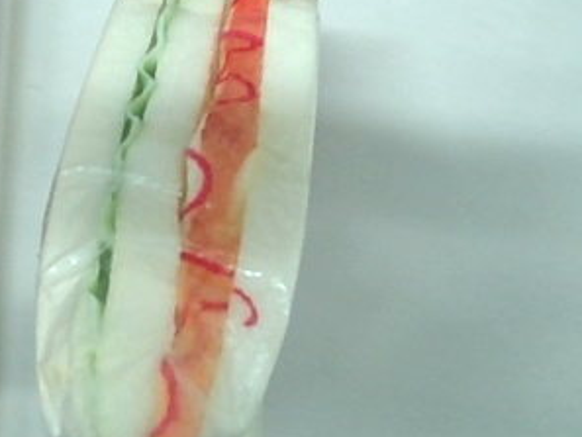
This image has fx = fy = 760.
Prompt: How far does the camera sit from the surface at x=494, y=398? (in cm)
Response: About 31.0 cm.

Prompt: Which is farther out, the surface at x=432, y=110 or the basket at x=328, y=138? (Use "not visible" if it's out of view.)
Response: not visible

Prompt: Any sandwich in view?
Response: Yes.

